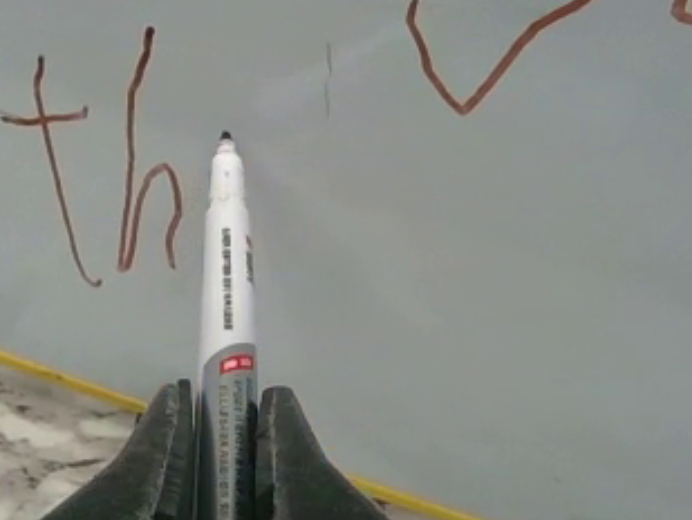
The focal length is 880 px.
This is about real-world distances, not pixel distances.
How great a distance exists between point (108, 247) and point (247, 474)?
14.8 cm

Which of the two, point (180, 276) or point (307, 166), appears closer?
point (307, 166)

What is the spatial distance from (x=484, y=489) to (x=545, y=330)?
6.7 cm

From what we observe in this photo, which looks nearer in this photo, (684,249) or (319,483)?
(319,483)

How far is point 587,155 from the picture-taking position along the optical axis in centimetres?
19.5

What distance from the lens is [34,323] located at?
28.5cm

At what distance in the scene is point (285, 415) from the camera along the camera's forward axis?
12.8 cm

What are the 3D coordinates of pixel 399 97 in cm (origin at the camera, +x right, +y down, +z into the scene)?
(1.2, -3.6, 20.0)

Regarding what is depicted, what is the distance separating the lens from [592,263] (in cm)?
21.1

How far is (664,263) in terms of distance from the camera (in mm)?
206

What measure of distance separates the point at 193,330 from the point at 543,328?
10.4cm

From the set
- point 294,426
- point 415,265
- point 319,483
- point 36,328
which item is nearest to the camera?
point 319,483

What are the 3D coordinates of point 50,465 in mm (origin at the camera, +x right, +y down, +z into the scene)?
(-105, 73, 302)

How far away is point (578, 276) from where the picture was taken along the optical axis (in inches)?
8.44

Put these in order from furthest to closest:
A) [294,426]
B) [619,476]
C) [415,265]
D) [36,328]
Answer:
[36,328], [619,476], [415,265], [294,426]

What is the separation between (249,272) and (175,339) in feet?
0.357

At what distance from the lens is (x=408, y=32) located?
0.190m

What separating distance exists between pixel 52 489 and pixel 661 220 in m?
0.216

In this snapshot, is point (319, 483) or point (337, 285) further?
point (337, 285)

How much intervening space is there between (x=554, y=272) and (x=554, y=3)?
0.066m

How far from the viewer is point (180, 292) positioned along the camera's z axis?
25.7 cm

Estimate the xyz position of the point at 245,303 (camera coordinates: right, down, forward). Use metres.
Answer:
(-0.019, 0.008, 0.161)

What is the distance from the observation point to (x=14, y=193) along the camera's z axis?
25.3 cm
